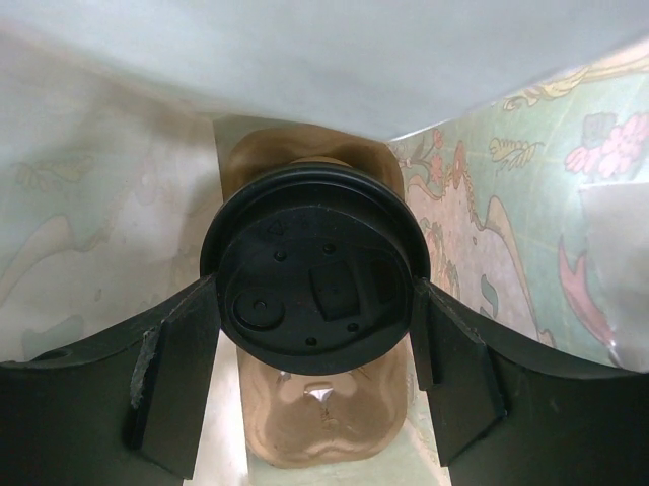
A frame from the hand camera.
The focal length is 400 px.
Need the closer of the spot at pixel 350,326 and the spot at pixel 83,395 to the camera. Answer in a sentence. Comparing the spot at pixel 350,326 and the spot at pixel 83,395, the smaller distance from the camera belongs to the spot at pixel 83,395.
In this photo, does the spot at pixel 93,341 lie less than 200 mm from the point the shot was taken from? yes
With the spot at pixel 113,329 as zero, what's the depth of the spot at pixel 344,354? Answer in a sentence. Along the optical axis, the spot at pixel 344,354 is offset behind the spot at pixel 113,329 by 57 mm.
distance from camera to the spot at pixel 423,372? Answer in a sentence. The spot at pixel 423,372 lies at roughly 136 mm from the camera.
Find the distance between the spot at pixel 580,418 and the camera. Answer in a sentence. The camera is separated from the spot at pixel 580,418 by 54 mm.
